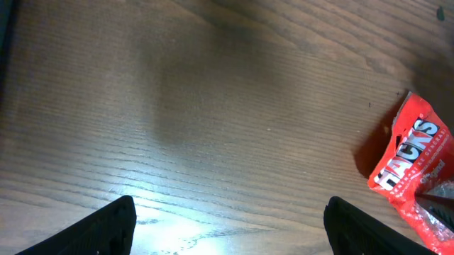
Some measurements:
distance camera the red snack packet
~8.7 in

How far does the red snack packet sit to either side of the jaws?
right by 7.1 in

